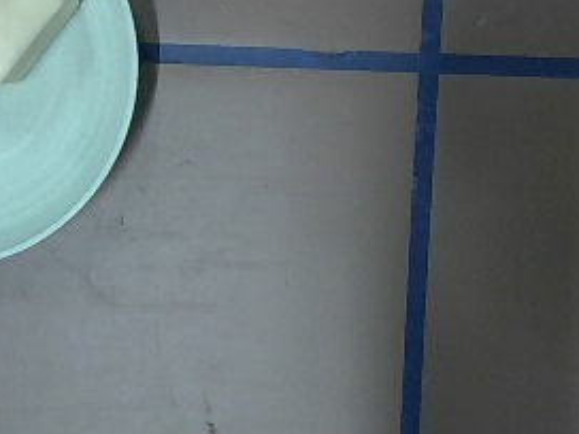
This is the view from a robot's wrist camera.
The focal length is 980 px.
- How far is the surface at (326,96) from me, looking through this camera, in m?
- 0.489m
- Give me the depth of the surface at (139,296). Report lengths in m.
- 0.511m
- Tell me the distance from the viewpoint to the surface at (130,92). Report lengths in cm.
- 47.0cm
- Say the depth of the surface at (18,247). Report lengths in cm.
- 48.0cm
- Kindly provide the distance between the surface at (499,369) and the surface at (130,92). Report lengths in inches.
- 9.2in
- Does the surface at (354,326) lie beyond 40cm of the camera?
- yes
